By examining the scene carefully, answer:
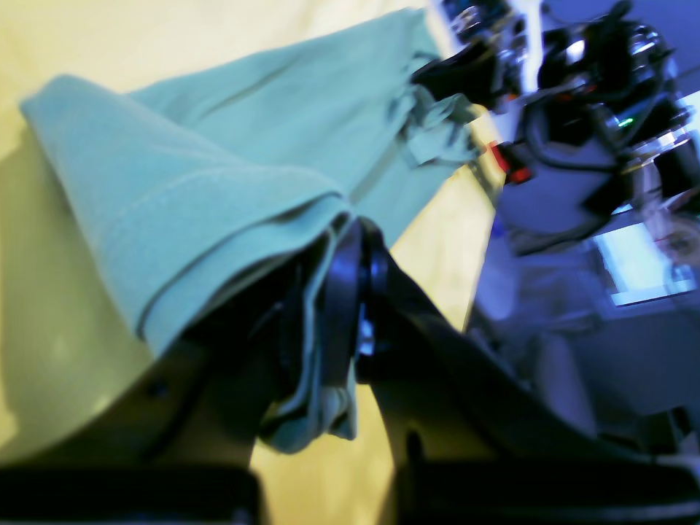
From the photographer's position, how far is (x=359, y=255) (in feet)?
0.319

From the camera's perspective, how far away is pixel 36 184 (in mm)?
135

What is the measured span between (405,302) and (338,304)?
0.016m

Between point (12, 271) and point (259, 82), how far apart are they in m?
0.173

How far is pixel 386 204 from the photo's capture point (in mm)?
320

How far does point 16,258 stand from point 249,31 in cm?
19.2

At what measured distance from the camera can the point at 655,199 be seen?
45.1 cm

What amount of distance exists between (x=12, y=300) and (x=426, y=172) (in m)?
0.338

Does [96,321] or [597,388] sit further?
[597,388]

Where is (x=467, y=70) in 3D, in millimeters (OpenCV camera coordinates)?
(118, -194, 410)

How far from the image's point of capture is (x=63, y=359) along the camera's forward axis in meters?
0.130

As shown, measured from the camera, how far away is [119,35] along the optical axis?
17.3cm

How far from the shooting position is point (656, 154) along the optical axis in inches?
17.24

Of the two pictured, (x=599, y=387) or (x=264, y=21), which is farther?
(x=599, y=387)

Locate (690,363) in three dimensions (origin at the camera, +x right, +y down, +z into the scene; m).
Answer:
(1.624, 0.483, 1.972)

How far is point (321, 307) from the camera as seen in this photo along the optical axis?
0.094 m

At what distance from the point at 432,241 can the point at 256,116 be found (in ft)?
0.654

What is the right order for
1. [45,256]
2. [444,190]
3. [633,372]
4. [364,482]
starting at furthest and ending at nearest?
[633,372] → [444,190] → [364,482] → [45,256]

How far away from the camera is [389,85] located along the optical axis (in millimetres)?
368

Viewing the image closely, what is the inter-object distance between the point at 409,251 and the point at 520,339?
1867mm

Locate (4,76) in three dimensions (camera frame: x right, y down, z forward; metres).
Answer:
(-0.124, -0.067, 0.134)

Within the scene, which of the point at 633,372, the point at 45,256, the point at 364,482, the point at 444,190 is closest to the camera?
the point at 45,256
